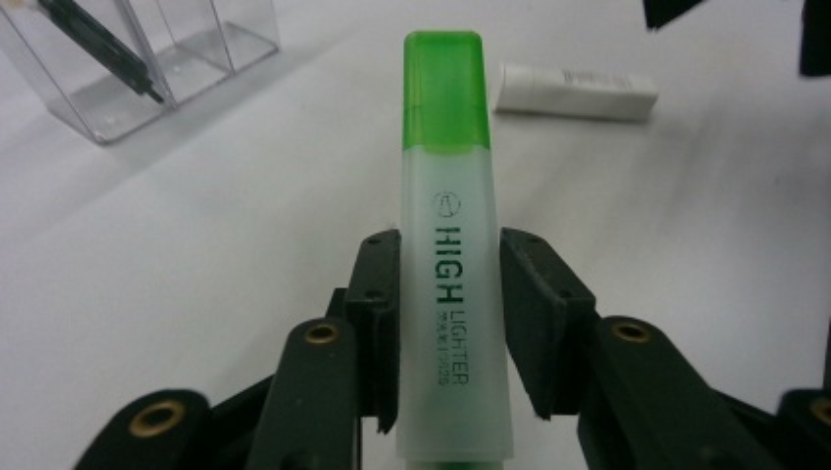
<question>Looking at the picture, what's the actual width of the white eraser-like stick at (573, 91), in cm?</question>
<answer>2.4 cm</answer>
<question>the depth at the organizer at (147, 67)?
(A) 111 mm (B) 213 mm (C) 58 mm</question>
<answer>B</answer>
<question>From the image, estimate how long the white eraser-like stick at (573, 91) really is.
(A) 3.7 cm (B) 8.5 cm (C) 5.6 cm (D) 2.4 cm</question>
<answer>B</answer>
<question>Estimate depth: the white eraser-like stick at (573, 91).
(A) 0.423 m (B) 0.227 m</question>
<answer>B</answer>
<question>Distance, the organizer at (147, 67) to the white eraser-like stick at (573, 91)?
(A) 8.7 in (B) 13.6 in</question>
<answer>A</answer>
